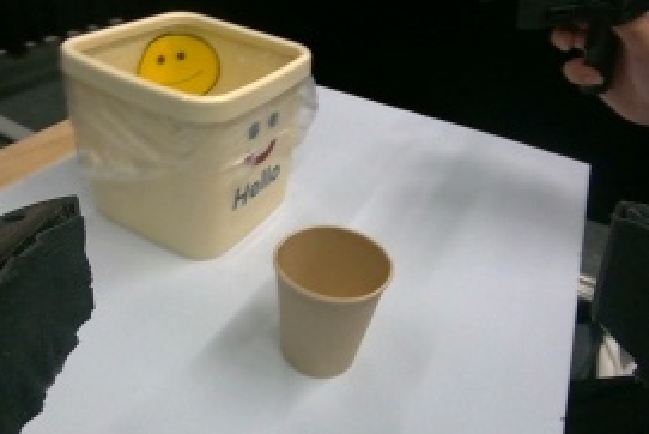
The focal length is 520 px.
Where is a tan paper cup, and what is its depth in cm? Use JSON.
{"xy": [331, 264], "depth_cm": 36.8}
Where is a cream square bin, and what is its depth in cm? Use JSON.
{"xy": [185, 154], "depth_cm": 37.4}
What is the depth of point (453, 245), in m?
0.480
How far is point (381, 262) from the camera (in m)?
0.338
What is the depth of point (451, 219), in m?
0.516
